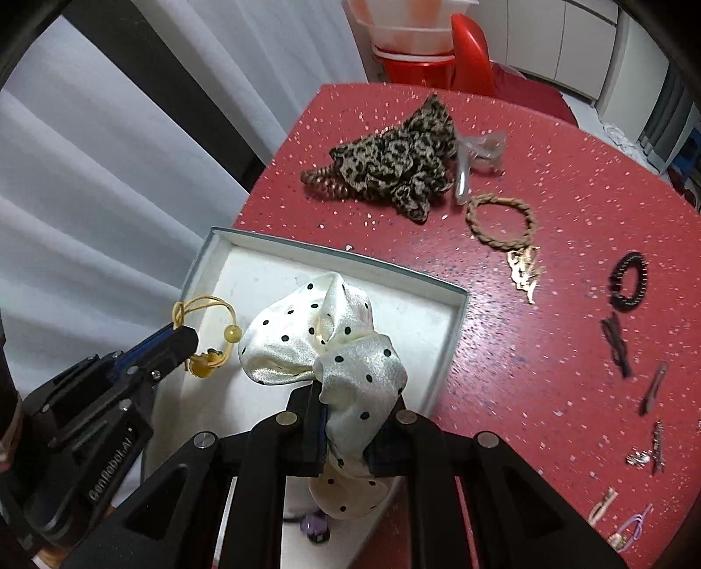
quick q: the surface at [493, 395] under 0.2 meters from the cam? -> Yep
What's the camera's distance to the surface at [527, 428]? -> Depth: 0.135 meters.
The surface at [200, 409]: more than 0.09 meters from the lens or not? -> Yep
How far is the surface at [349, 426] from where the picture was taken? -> Around 0.079 meters.
